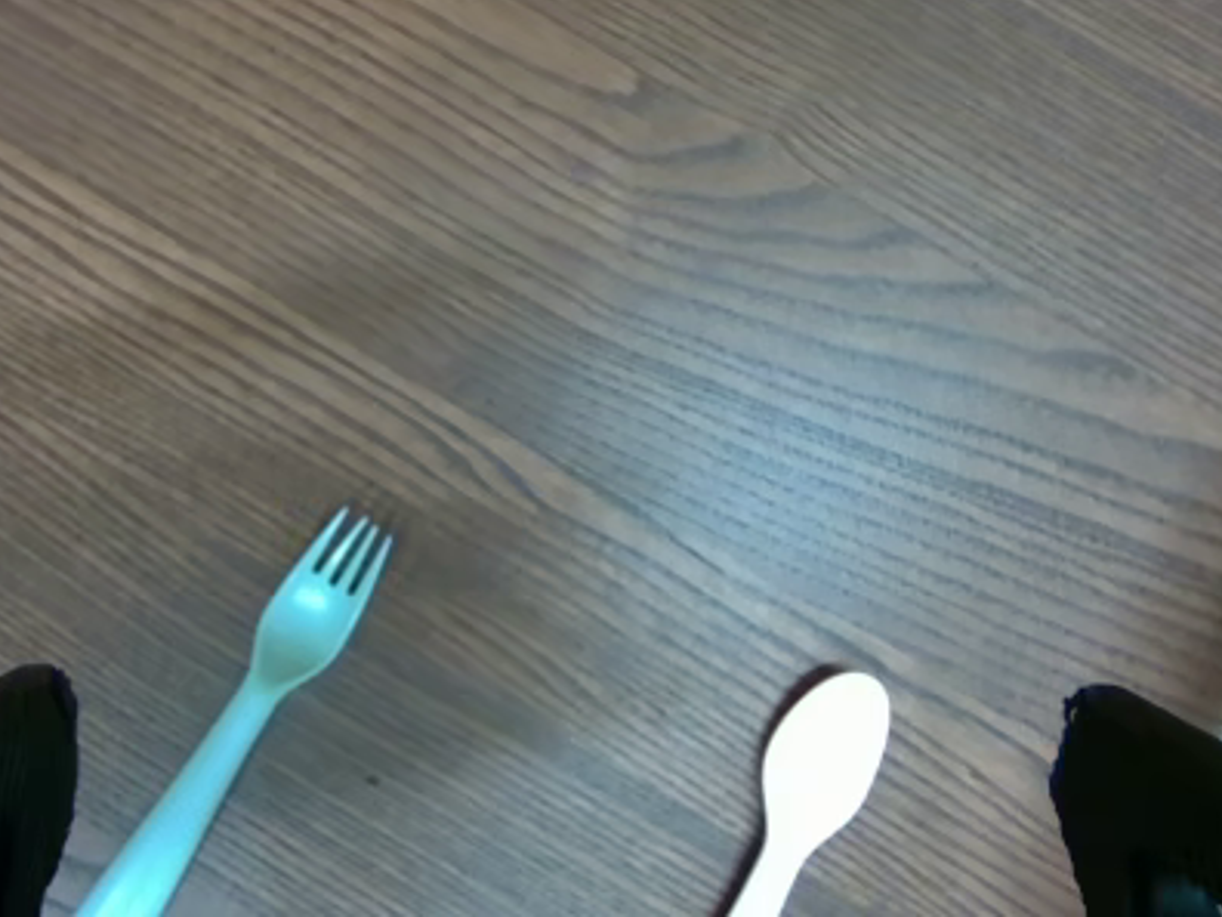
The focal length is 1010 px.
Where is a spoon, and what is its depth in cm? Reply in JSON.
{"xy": [828, 742], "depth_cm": 30.5}
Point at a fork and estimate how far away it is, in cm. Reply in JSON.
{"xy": [319, 603], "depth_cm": 29.7}
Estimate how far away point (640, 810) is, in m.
0.304
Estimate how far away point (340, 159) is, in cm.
31.8
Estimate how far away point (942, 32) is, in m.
0.334
